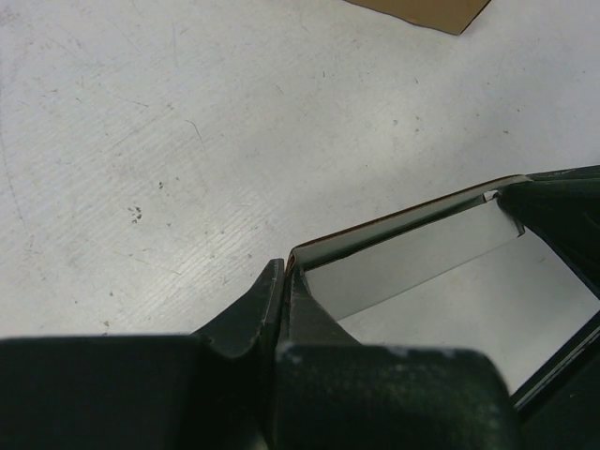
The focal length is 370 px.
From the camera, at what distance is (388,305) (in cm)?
26.0

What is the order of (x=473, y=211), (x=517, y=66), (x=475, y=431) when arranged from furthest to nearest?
1. (x=517, y=66)
2. (x=473, y=211)
3. (x=475, y=431)

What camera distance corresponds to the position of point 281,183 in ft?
0.86

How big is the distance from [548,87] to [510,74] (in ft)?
0.11

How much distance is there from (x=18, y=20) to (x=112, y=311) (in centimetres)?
21.9

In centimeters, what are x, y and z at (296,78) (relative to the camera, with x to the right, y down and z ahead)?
(-0.1, -11.2, 27.4)

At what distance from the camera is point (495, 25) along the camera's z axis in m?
0.29

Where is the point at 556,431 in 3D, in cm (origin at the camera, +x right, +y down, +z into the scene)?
(18.4, 14.4, 26.0)

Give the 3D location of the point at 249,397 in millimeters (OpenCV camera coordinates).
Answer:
(-7, 25, 54)

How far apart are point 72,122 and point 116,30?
76mm

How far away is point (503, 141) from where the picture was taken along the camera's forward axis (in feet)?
0.93

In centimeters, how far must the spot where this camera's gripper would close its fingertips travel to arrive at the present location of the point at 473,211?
9.8

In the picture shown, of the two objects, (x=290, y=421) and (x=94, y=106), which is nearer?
(x=290, y=421)

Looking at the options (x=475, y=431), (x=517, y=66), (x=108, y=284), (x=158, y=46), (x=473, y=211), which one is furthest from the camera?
(x=517, y=66)

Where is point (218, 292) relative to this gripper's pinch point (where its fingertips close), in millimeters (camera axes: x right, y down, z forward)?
(-49, 26, 102)

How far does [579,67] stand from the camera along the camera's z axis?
29.4cm

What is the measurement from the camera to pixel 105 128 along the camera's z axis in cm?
25.8

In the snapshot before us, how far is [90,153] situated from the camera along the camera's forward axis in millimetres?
255

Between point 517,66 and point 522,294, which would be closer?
point 522,294

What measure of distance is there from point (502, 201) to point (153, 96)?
23.6 cm

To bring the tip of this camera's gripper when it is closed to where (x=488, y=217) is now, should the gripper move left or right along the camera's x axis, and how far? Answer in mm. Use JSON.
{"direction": "right", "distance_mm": 99}

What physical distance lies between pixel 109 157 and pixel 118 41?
0.288ft

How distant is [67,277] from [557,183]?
28.5cm

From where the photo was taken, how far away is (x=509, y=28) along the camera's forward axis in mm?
294

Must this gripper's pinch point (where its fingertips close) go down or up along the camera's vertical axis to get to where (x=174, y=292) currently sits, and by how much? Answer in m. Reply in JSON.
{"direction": "down", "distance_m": 0.025}

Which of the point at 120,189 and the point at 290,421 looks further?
the point at 120,189

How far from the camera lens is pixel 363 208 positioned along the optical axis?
266mm
